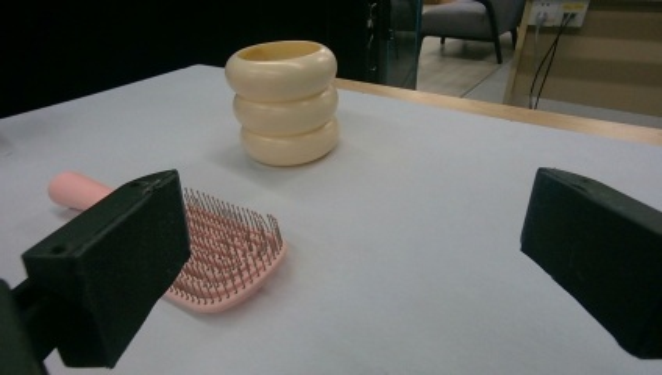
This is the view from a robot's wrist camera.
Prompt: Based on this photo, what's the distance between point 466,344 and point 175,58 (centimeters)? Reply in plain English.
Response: 139.9 cm or so.

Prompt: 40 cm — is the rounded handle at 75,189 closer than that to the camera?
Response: yes

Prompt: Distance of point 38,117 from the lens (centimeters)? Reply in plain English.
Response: Roughly 48.9 cm.

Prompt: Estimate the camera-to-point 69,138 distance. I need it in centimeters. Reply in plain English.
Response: 42.5 cm, roughly.

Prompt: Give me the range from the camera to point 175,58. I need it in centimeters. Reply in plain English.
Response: Close to 127.3 cm.

